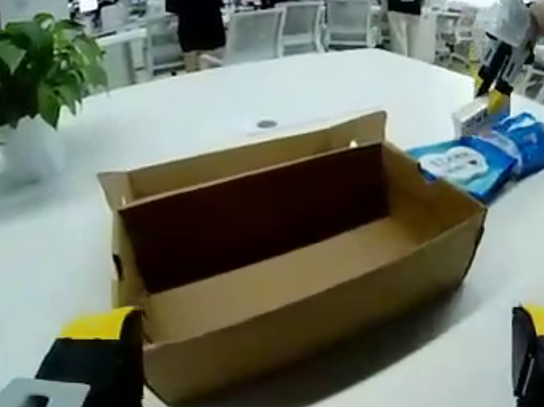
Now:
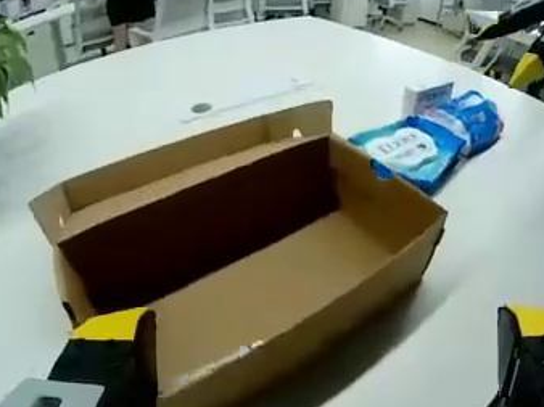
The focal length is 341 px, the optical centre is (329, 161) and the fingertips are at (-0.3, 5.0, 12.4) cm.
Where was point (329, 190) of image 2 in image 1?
[382, 197]
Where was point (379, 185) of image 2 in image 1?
[425, 189]
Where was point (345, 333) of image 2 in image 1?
[382, 320]
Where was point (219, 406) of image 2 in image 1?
[245, 372]
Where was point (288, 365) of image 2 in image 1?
[321, 340]
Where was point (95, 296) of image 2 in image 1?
[145, 269]
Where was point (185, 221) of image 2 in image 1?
[241, 207]
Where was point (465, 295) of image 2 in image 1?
[504, 301]
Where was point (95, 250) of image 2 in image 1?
[153, 222]
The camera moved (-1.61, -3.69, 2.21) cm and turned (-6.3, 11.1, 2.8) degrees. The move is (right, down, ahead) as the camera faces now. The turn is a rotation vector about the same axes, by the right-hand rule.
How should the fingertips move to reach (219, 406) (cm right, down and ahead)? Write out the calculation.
Match in image 1: (245, 372)
Lens distortion: too large to triangulate
Depth ≈ 17.6 cm
Right of the camera ≈ -7.4 cm
Down from the camera ≈ 16.4 cm
Offset = (right, down, depth) − fingertips = (-7.4, 16.4, 17.6) − (-0.3, 5.0, 12.4) = (-7.1, 11.4, 5.2) cm
Between the fingers? no
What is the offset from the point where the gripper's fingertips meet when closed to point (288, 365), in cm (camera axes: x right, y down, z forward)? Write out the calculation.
Match in image 1: (321, 340)
Lens distortion: too large to triangulate
Depth ≈ 20.6 cm
Right of the camera ≈ -2.8 cm
Down from the camera ≈ 14.3 cm
Offset = (right, down, depth) − fingertips = (-2.8, 14.3, 20.6) − (-0.3, 5.0, 12.4) = (-2.5, 9.3, 8.2) cm
Between the fingers? no
